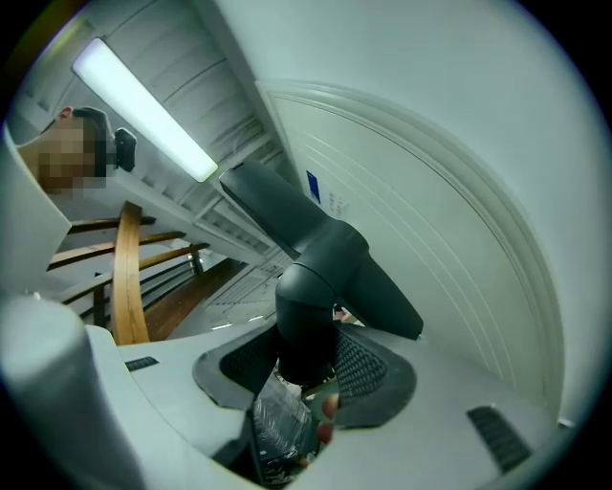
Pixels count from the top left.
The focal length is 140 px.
Q: From the camera, how far is pixel (230, 232)? Use cm.
A: 197.7 cm
Q: From where the camera stands, is pixel (379, 226) or pixel (226, 142) closer?
A: Pixel (379, 226)
Q: How far from the camera would you say pixel (307, 127) is? Use cm.
A: 58.3 cm
